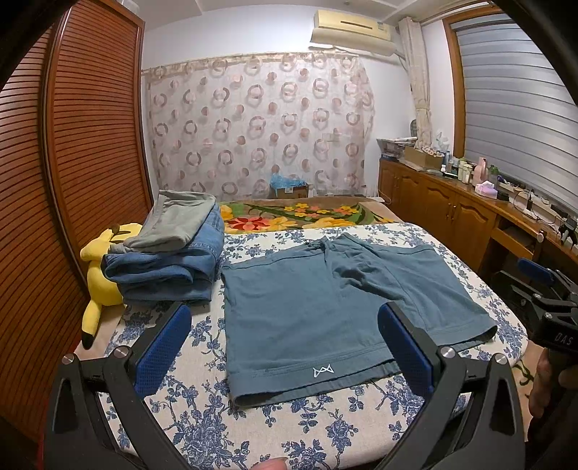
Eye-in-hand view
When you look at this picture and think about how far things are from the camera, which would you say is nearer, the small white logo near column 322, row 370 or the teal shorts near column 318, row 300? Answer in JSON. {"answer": "small white logo"}
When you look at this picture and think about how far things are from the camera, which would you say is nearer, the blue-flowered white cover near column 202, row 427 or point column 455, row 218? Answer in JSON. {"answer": "blue-flowered white cover near column 202, row 427"}
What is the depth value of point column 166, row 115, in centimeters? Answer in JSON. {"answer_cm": 170.0}
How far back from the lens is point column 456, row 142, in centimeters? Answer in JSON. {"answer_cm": 137.2}
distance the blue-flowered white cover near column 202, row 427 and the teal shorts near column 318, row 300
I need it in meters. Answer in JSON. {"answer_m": 0.234}
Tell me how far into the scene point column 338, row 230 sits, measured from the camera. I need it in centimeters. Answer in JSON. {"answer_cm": 52.9}
